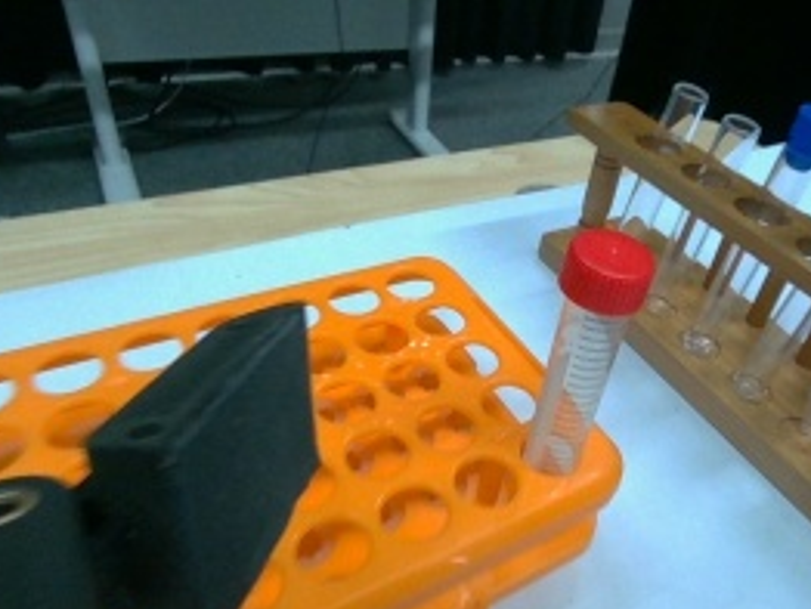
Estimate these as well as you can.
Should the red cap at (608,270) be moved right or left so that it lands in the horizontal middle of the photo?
left
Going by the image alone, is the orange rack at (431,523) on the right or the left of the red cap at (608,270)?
left
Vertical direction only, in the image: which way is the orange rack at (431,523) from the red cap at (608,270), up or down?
down
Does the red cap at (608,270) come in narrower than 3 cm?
yep
